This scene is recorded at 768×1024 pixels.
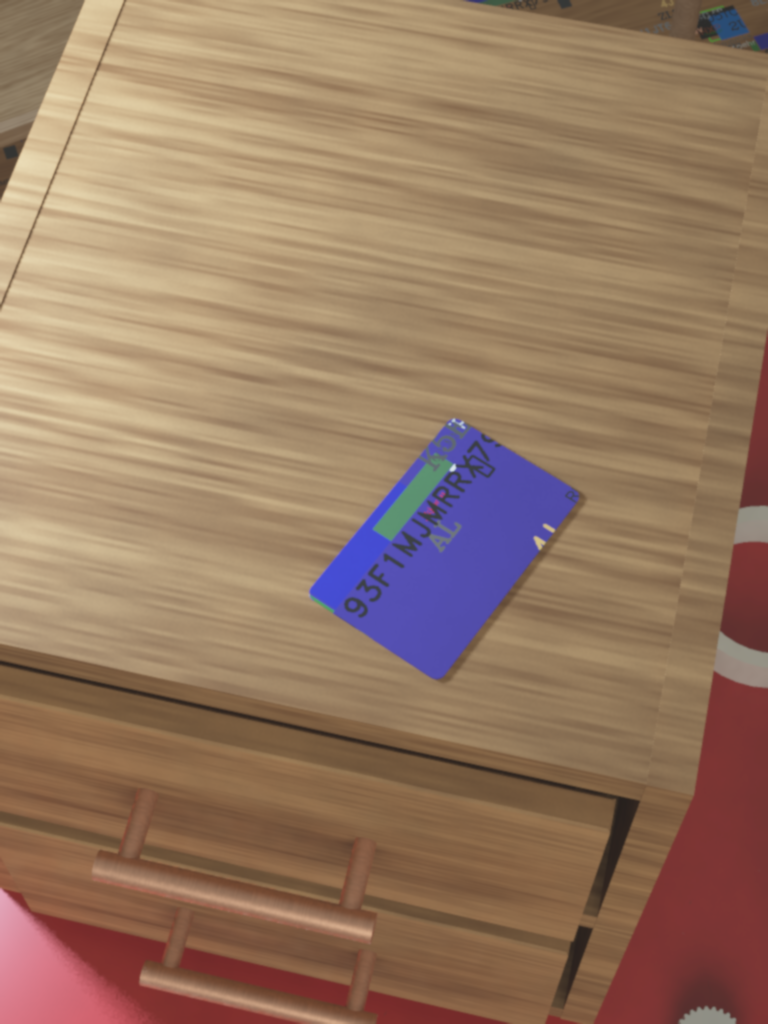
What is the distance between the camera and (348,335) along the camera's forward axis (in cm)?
65.6

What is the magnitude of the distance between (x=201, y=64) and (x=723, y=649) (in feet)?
1.289

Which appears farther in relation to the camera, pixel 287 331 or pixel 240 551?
pixel 287 331

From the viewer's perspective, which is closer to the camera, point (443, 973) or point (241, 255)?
point (241, 255)

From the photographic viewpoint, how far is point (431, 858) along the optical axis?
649 mm

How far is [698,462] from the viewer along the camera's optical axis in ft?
2.070

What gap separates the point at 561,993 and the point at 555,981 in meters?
0.090

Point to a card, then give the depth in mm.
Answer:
(444, 548), 614 mm

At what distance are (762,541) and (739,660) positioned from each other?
86 millimetres

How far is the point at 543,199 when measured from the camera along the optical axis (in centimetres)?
68.6

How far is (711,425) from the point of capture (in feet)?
2.092

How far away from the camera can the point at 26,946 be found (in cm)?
86.0

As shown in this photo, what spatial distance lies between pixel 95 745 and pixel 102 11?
299mm

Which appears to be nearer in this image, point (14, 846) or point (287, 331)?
point (287, 331)

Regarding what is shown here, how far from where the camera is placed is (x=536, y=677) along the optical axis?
59.2cm

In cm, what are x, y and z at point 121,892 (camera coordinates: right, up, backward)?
(-11.3, -16.4, -78.5)

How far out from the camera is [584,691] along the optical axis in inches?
23.21

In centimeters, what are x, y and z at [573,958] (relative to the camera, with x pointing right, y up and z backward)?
(8.7, -20.4, -83.4)
